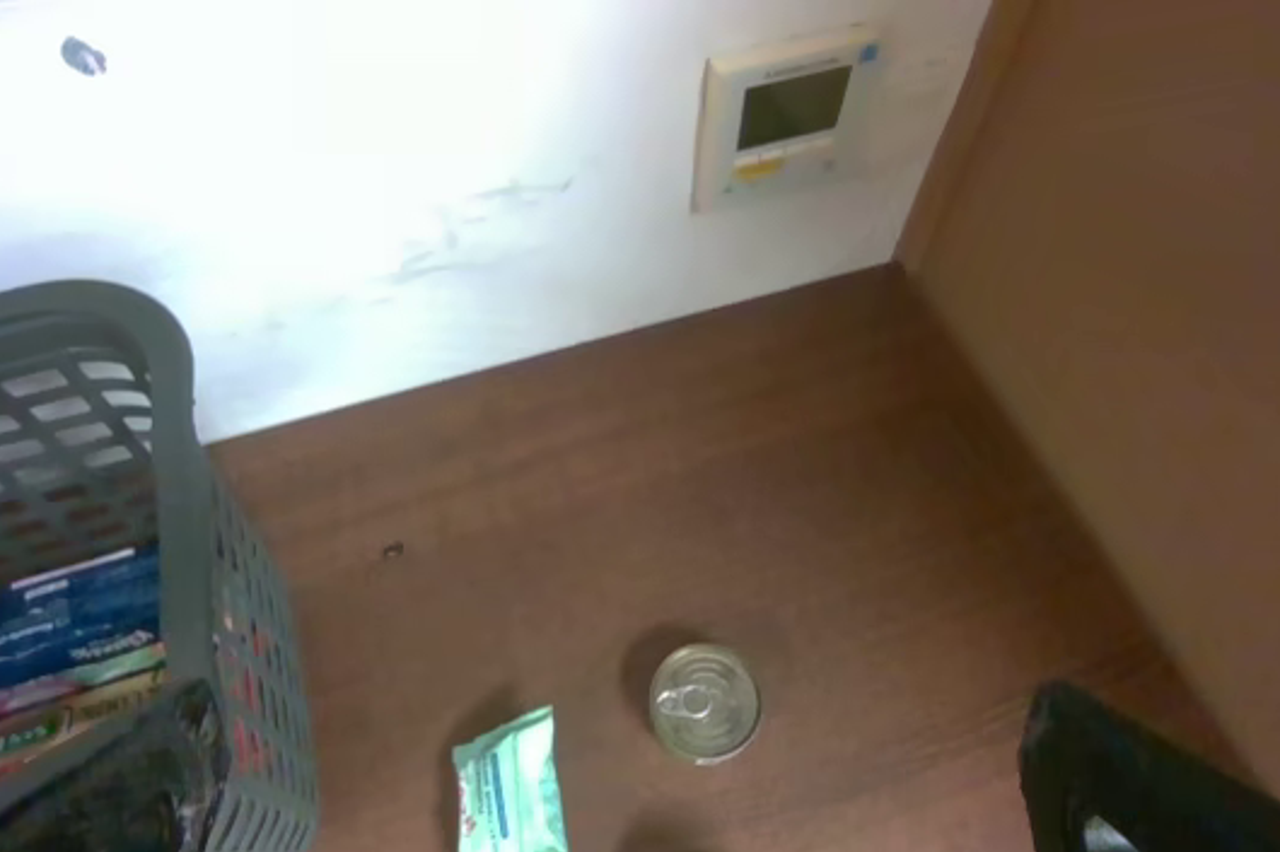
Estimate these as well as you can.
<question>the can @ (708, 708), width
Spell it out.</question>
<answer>Seven centimetres.</answer>
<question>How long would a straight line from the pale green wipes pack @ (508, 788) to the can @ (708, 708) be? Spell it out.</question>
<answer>Fourteen centimetres.</answer>
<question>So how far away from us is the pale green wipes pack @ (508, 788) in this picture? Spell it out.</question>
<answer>Forty-eight centimetres.</answer>
